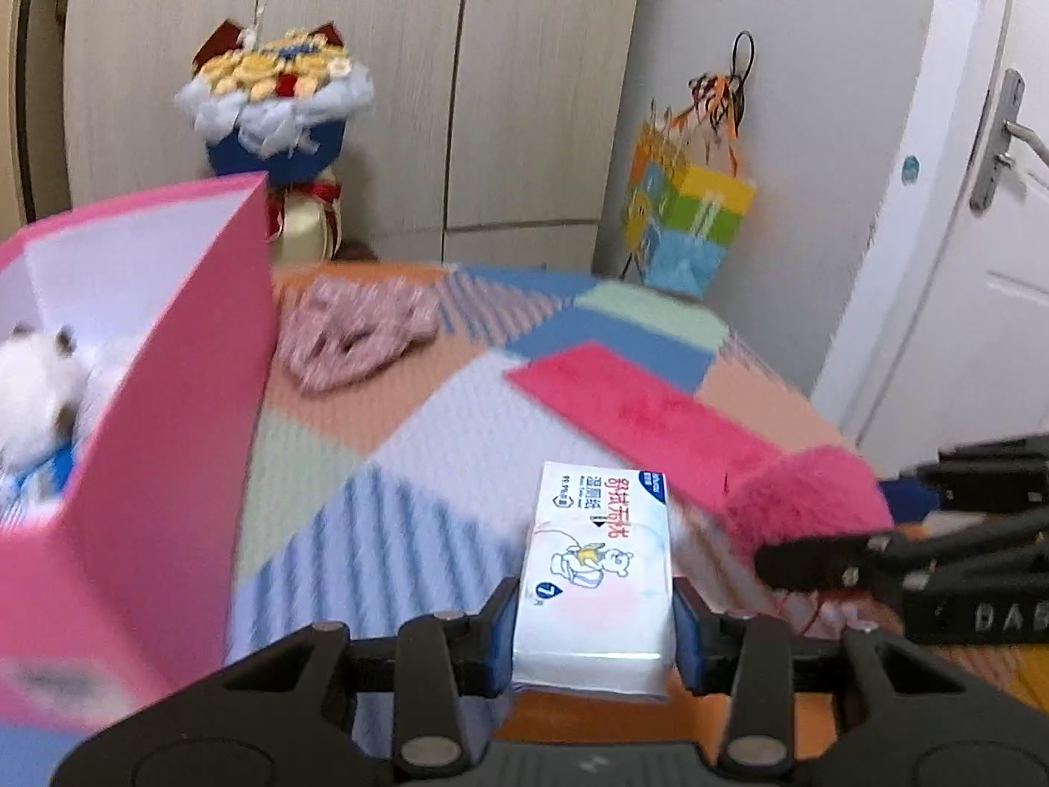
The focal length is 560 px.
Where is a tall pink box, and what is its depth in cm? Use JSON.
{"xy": [168, 463], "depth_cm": 13.6}
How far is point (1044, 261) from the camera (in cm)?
69.9
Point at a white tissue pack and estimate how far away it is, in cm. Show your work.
Position in the image: (596, 582)
Endpoints: (521, 573), (672, 586)
Apparent span = √((672 − 521)² + (586 − 573)²) = 152 px
Physical span ≈ 4.1 cm
Distance = focal length × physical span ÷ apparent span = 560 × 4.1 ÷ 152 = 15.1 cm
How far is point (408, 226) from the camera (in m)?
0.940
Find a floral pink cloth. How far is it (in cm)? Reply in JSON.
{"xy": [354, 336], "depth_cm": 29.8}
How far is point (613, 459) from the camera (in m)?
0.287
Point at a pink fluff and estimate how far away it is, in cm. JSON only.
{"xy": [805, 508], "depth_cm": 17.8}
